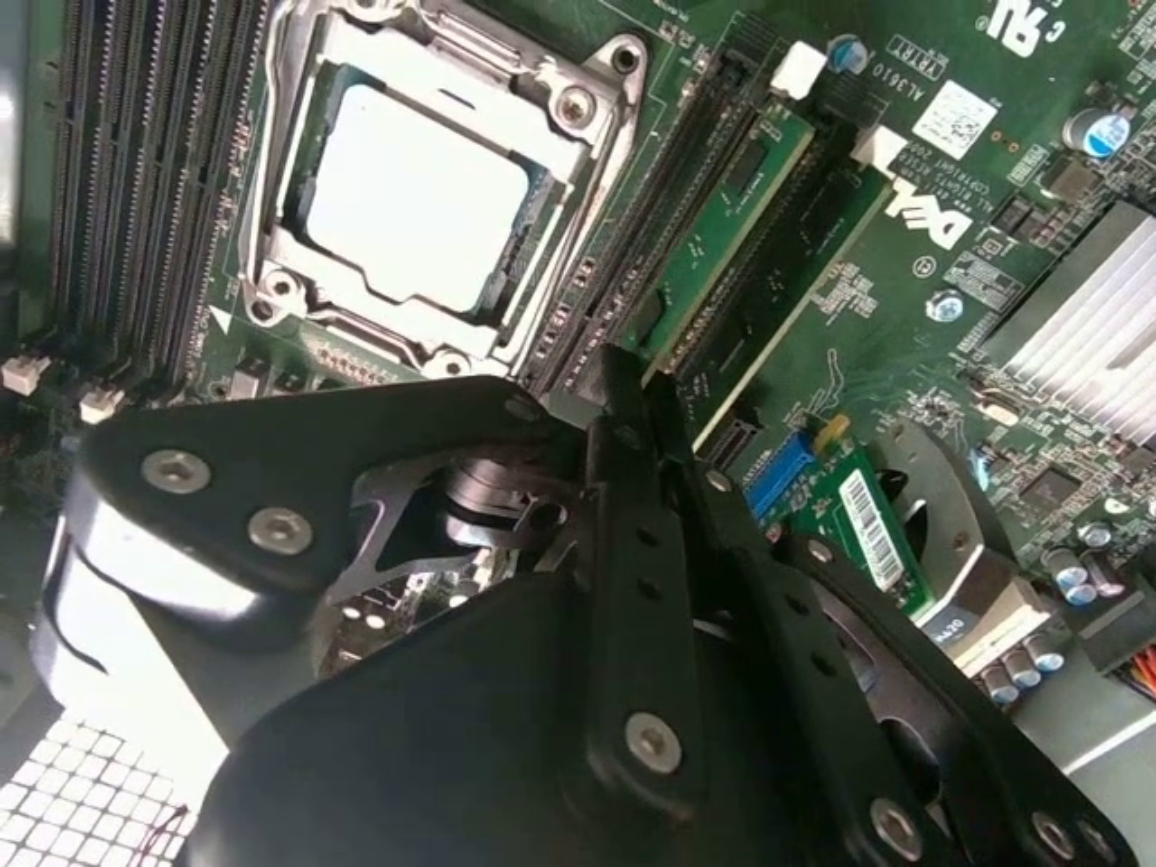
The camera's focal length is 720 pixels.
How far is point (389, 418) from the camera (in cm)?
10.0
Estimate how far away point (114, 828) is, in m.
0.183
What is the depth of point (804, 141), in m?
0.137
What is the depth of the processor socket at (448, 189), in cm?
16.3
